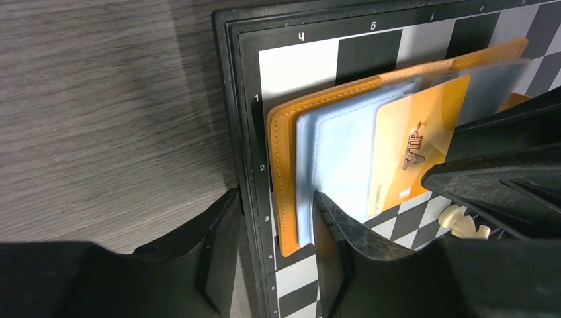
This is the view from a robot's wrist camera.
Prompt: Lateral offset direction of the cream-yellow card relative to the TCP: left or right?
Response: Right

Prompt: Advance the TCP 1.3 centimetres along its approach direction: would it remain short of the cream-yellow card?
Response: Yes

